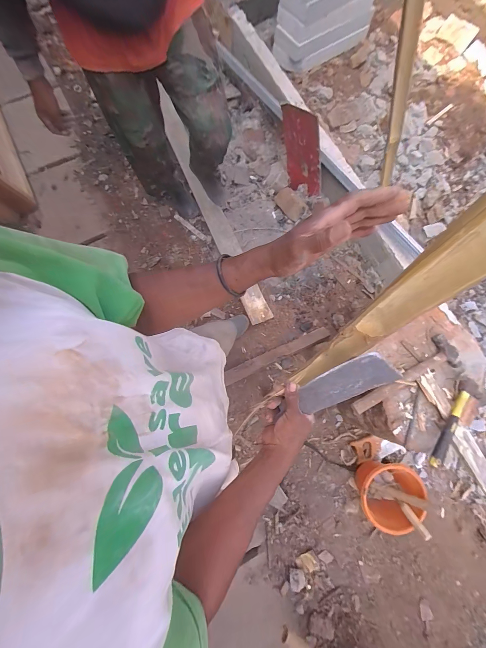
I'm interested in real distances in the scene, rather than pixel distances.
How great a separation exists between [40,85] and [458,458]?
7.127 feet

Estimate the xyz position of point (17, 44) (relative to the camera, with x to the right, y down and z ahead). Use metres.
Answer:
(-0.576, -0.715, 0.660)

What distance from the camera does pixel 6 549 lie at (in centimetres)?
12.8

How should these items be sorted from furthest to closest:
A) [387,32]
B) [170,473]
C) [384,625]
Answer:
[387,32]
[384,625]
[170,473]

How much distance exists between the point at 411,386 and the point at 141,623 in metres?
0.771

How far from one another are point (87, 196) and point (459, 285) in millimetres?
1805

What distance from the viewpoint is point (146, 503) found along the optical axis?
0.203m

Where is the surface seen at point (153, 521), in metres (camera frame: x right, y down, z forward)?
(-0.070, 0.156, 0.203)

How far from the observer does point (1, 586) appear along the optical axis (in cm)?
12.2

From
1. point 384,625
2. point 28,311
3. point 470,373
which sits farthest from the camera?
point 384,625

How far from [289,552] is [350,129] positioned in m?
2.120

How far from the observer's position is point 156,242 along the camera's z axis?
4.715ft

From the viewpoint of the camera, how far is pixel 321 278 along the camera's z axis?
53.55 inches

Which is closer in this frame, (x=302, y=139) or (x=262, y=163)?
(x=302, y=139)

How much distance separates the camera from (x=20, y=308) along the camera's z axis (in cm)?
17.5

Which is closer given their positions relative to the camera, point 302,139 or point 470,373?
point 470,373

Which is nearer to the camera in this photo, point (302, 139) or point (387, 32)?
point (302, 139)

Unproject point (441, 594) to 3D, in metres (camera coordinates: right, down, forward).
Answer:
(0.797, 1.091, 1.040)

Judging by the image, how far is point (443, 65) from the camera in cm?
144.0

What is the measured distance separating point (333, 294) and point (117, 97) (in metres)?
1.159

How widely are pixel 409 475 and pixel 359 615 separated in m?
0.621

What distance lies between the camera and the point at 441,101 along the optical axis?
52.88 inches

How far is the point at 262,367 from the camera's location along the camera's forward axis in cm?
123.9
